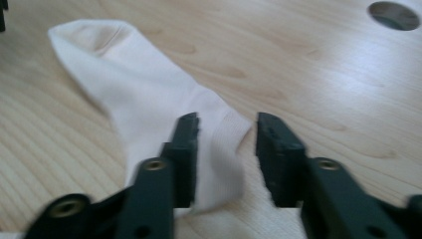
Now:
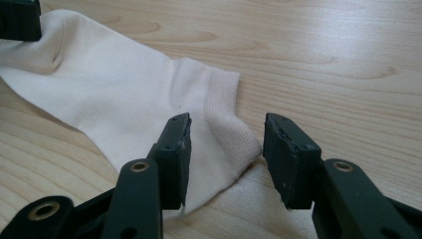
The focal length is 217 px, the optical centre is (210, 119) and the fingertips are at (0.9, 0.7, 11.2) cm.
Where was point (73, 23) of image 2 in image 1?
[124, 32]
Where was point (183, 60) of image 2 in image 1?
[208, 90]
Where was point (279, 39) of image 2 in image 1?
[299, 94]
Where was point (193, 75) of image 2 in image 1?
[213, 104]
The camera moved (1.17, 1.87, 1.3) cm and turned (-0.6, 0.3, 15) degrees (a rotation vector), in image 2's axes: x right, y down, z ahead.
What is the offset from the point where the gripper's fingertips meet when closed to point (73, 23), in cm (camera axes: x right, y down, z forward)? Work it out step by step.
Match in image 1: (124, 32)
Lens distortion: small
Corrected for the turn = (124, 32) rotated by (0.6, -0.3, -15) degrees = (102, 55)
Shift in y = 55 - 23 = 32 px
Pixels from centre = 55 - 119 = -64 px
Depth = (focal length * move down - pixels from centre * move ahead) / shift = (217 * 1.87 - (-64) * 1.3) / 32 = (405.79 - (-83.2)) / 32 = 488.99 / 32 = 15.3 cm
Right of the camera = (x - centre x) * depth / focal length = (73 - 210) * 15.3 / 217 = -9.7 cm
Down from the camera = (y - centre y) * depth / focal length = (23 - 119) * 15.3 / 217 = -6.8 cm
Offset = (right, down, depth) - fingertips = (-9.7, -6.8, 15.3) - (0.9, 0.7, 11.2) = (-10.6, -7.5, 4.1) cm
If I closed now, would that point be between the fingertips? no
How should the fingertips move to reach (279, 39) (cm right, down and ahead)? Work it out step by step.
Match in image 1: (299, 94)
Lens distortion: small
Corrected for the turn = (299, 94) rotated by (0.6, -0.3, -15) degrees = (288, 70)
Shift in y = 70 - 39 = 31 px
Pixels from centre = 70 - 119 = -49 px
Depth = (focal length * move down - pixels from centre * move ahead) / shift = (217 * 1.87 - (-49) * 1.3) / 31 = (405.79 - (-63.7)) / 31 = 469.49 / 31 = 15.1 cm
Right of the camera = (x - centre x) * depth / focal length = (279 - 210) * 15.1 / 217 = 4.8 cm
Down from the camera = (y - centre y) * depth / focal length = (39 - 119) * 15.1 / 217 = -5.6 cm
Offset = (right, down, depth) - fingertips = (4.8, -5.6, 15.1) - (0.9, 0.7, 11.2) = (3.9, -6.3, 3.9) cm
If I closed now, would that point be between the fingertips? no
